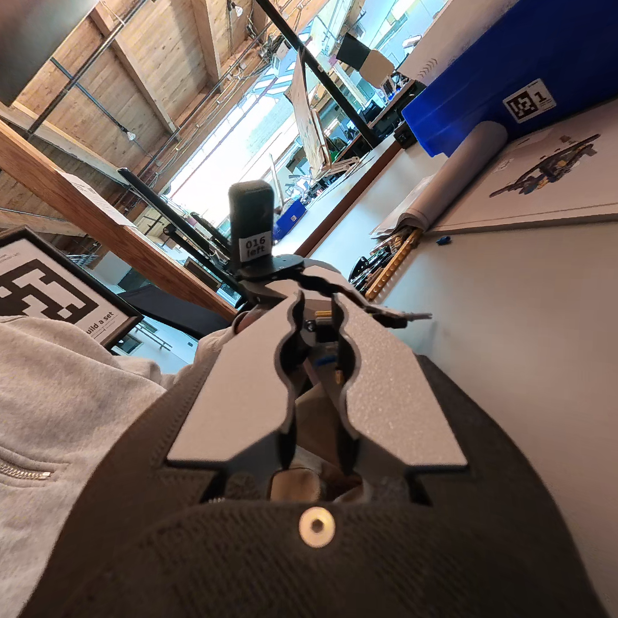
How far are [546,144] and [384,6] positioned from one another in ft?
22.15

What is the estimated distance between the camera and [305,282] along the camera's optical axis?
30.0 centimetres

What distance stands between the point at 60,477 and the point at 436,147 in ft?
1.73

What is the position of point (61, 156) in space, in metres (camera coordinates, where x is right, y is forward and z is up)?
(-3.146, 4.029, 1.944)

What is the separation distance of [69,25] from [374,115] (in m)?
3.65

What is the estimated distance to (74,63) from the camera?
3.29 meters

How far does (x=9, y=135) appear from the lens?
5.612 feet

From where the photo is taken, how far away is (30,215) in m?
4.33

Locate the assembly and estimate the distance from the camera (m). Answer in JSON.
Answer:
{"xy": [417, 315], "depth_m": 0.207}

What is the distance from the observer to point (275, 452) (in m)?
0.07

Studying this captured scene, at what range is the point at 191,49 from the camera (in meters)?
4.61

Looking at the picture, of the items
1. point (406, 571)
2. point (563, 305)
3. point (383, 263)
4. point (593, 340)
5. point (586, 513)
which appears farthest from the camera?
point (383, 263)

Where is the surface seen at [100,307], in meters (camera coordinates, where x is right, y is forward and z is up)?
(-0.492, 0.728, 0.002)

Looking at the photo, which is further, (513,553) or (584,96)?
(584,96)

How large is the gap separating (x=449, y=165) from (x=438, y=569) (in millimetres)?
362

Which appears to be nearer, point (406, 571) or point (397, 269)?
point (406, 571)

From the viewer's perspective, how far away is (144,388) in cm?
33.2

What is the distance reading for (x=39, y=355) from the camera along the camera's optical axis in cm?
29.3
